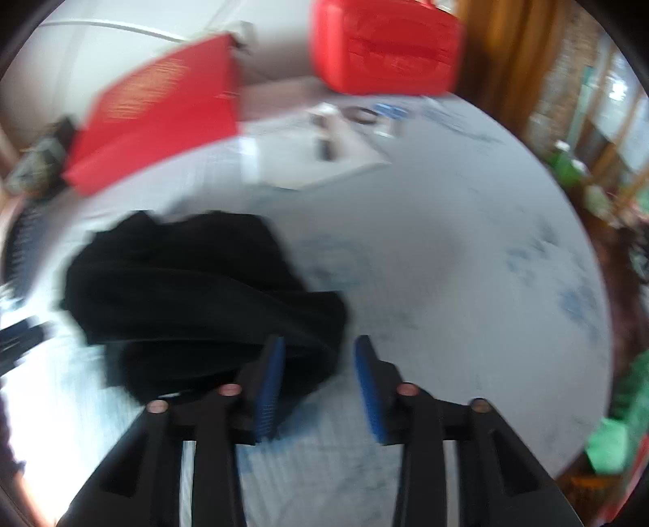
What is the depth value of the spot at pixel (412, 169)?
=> 32.9 centimetres
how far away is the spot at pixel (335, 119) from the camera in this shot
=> 38.6 centimetres
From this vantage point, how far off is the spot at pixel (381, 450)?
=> 18.3 centimetres
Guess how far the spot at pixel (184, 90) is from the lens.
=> 28.7 centimetres
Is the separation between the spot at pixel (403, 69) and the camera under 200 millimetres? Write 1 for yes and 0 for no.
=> 0
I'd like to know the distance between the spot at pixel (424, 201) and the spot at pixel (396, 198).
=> 4.0 centimetres
